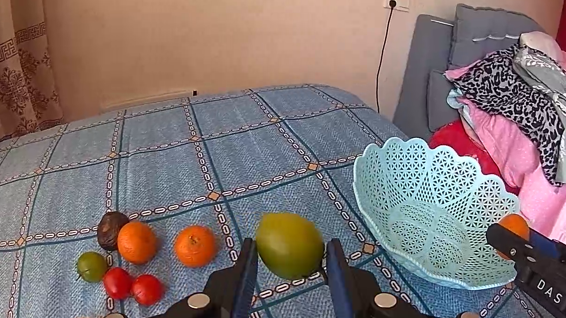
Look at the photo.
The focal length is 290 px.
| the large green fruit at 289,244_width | 28 mm |
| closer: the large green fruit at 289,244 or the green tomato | the large green fruit |
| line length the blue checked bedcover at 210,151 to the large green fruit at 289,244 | 297 mm |
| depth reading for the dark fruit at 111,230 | 238 mm |
